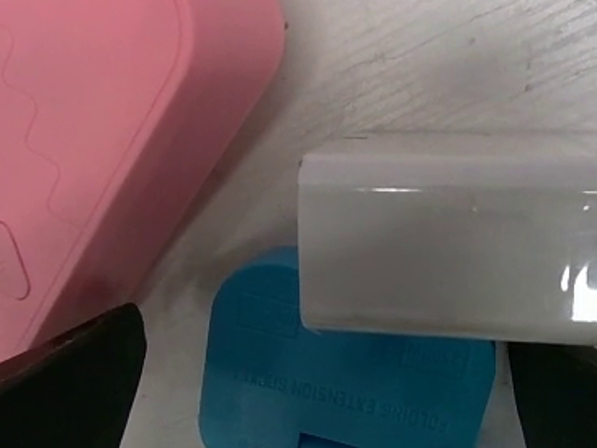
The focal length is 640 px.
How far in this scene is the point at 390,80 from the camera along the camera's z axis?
14.2 cm

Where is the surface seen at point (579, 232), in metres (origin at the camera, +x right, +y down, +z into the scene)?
(0.039, 0.001, 0.087)

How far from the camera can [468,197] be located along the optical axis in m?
0.090

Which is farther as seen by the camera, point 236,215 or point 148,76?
point 236,215

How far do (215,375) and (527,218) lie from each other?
89 mm

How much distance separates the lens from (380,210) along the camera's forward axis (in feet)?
0.306

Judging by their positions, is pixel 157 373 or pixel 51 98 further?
pixel 157 373

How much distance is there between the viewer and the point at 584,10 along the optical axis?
5.09 inches

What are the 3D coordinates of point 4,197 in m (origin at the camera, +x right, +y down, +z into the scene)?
(-0.055, -0.005, 0.126)

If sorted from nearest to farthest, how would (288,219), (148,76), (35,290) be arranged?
(148,76) < (35,290) < (288,219)

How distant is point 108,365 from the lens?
13.2cm

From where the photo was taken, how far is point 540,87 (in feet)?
0.441

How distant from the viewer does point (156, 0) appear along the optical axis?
3.99 inches

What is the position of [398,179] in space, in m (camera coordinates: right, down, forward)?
(0.014, -0.006, 0.092)

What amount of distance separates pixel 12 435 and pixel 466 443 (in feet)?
0.302

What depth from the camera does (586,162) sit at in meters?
0.086

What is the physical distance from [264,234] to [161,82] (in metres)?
0.059

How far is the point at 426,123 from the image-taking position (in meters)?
0.142

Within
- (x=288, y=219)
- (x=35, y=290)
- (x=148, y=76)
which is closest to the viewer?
(x=148, y=76)

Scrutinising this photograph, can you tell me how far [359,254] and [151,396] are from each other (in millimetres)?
102

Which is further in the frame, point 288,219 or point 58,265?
point 288,219

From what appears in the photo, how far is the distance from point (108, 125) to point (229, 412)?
75mm

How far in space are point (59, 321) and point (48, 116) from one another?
0.141 feet
